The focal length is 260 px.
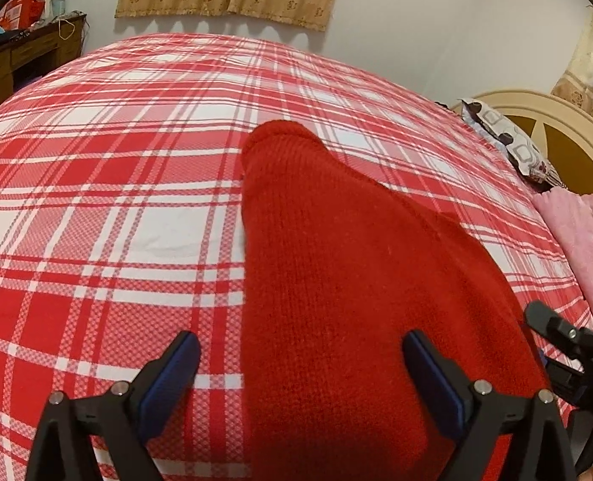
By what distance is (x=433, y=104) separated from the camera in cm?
92.2

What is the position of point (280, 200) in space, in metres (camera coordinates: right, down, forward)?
(-0.008, -0.020, 0.127)

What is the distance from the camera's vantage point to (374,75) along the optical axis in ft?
2.979

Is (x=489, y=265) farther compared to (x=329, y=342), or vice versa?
(x=489, y=265)

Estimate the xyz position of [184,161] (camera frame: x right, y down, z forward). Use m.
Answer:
(-0.087, -0.063, 0.184)

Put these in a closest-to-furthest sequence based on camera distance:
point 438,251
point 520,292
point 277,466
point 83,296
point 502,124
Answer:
point 277,466 → point 83,296 → point 438,251 → point 520,292 → point 502,124

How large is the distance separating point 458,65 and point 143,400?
87.08 inches

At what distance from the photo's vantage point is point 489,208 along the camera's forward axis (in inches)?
13.05

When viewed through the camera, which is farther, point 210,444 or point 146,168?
point 146,168

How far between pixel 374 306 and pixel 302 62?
2.434 feet

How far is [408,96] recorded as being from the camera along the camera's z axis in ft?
2.625

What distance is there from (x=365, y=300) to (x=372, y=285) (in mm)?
11

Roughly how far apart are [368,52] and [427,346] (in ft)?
6.757

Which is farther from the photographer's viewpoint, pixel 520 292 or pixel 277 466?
pixel 520 292

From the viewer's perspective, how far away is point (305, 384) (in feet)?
0.256

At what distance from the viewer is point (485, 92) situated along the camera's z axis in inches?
42.71

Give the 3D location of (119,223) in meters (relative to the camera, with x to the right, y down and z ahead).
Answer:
(-0.107, -0.012, 0.131)

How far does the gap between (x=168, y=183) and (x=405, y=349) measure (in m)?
0.176

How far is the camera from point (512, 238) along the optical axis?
0.306m

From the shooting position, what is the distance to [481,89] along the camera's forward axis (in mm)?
1137

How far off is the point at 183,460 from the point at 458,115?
4.941 ft

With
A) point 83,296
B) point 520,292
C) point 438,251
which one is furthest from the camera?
point 520,292

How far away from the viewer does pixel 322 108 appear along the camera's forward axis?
35.1cm
